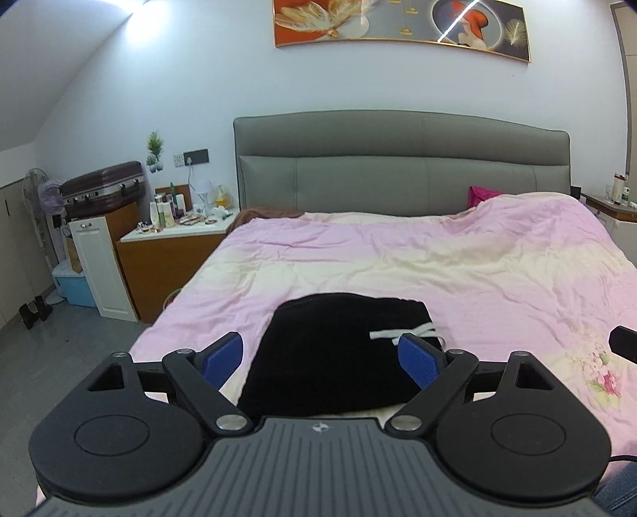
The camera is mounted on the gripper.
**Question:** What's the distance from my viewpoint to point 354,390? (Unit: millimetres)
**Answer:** 416

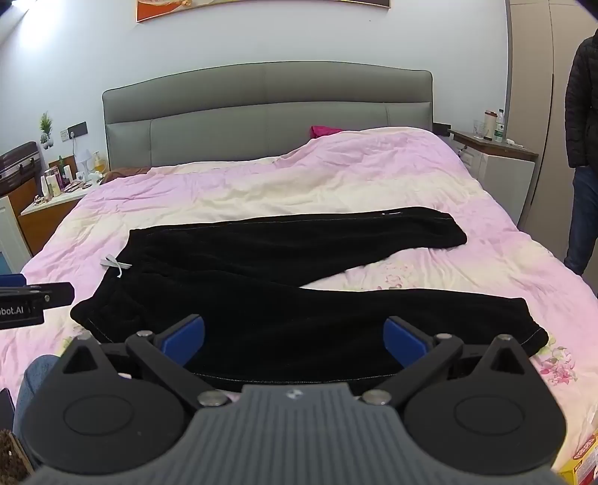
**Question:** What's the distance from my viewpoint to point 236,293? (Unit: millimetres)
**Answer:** 521

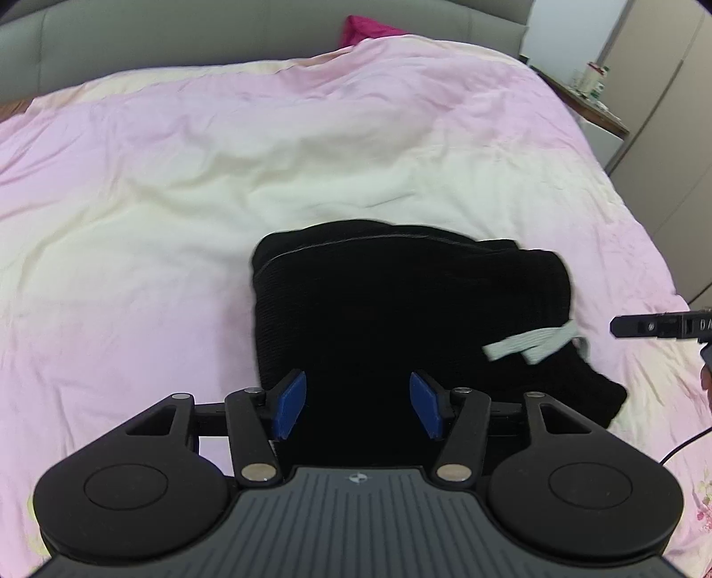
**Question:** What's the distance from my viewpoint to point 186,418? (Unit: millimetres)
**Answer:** 76

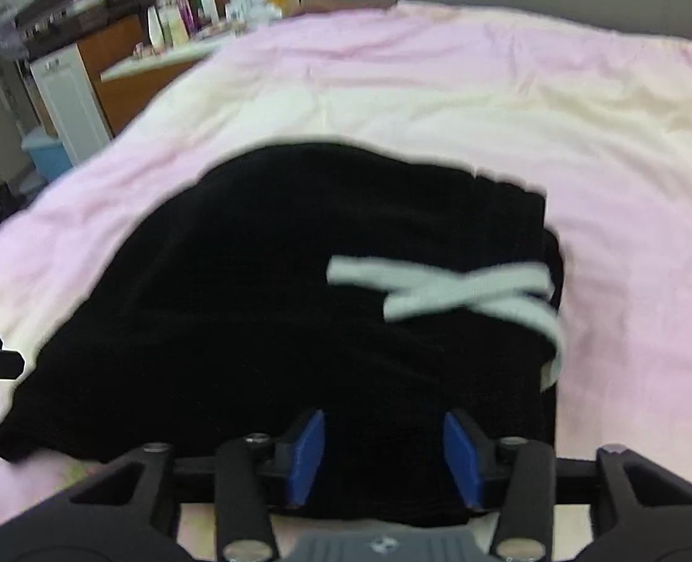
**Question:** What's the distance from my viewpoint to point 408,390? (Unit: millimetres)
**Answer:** 213

